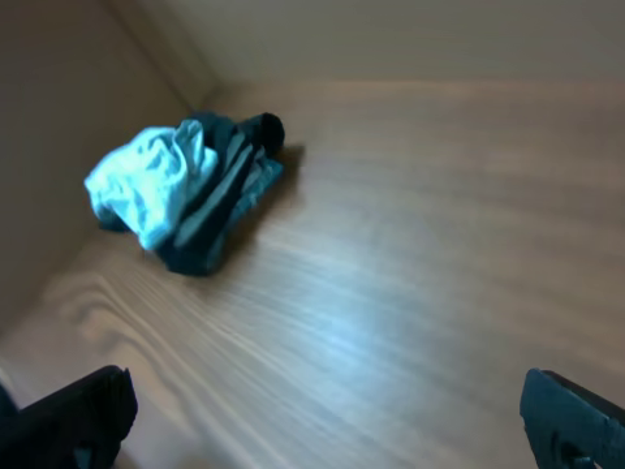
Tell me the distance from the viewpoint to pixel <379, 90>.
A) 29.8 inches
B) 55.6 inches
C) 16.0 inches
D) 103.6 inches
A
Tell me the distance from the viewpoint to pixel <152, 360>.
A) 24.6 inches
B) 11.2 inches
A
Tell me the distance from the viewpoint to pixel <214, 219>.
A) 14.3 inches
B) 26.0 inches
B
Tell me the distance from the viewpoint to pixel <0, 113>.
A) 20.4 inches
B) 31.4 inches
B
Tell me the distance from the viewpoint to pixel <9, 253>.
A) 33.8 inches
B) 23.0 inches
A
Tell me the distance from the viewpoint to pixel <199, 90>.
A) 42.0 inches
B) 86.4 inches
A
